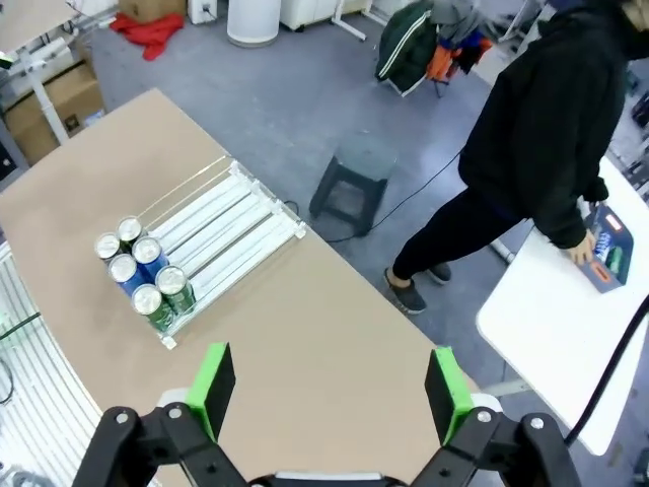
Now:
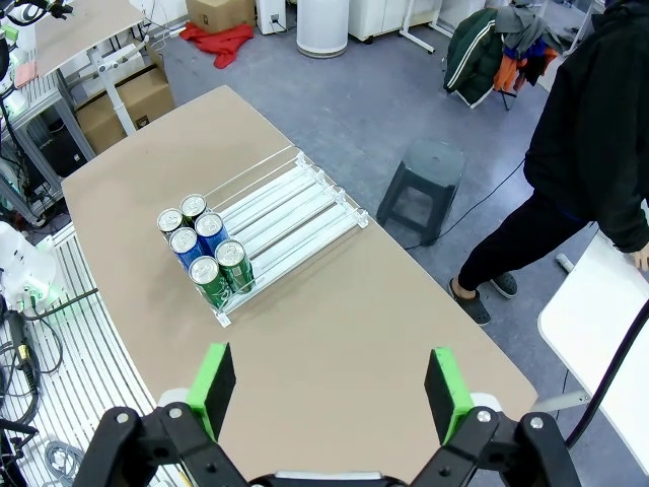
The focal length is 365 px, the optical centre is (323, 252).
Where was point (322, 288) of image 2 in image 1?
[264, 303]
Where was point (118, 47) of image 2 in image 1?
[47, 40]
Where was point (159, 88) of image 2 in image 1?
[88, 85]
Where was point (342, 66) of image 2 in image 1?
[272, 55]
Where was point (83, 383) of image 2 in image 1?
[38, 409]
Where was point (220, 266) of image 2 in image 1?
[162, 294]
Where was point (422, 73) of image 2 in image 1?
[353, 61]
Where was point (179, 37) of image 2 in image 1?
[109, 28]
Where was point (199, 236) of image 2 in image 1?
[138, 263]
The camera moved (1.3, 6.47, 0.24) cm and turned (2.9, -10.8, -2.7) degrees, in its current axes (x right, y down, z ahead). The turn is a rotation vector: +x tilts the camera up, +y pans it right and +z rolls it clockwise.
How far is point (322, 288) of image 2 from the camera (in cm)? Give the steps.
Match in image 1: (264, 303)
Lens distortion: small
Corrected for the turn = (264, 303) rotated by (-2.9, 10.8, 2.7) degrees = (330, 320)
Parallax in y = 320 - 288 = 32 px
Pixels from centre = 320 - 252 = 68 px
Depth = (focal length · move down - pixels from centre · move ahead) / parallax = (365 · 6.47 - 68 · 0.24) / 32 = (2361.55 - 16.32) / 32 = 2345.23 / 32 = 73.3 cm
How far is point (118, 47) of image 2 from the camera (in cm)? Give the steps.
Match in image 1: (47, 40)
Lens distortion: too large to triangulate
Estimated depth ≈ 245.0 cm
